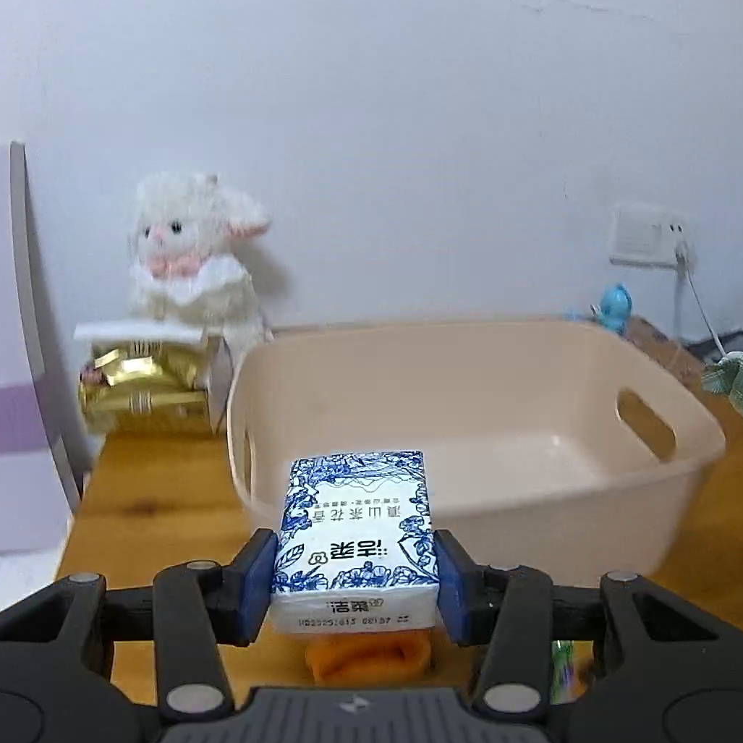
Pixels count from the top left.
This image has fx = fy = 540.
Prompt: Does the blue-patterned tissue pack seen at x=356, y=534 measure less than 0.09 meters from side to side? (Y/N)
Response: Y.

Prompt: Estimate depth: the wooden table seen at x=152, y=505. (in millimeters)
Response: About 404 millimeters.

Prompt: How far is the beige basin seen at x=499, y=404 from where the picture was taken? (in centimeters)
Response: About 45.6 centimeters.

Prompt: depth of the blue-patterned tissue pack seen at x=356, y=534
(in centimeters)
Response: About 13.8 centimeters.

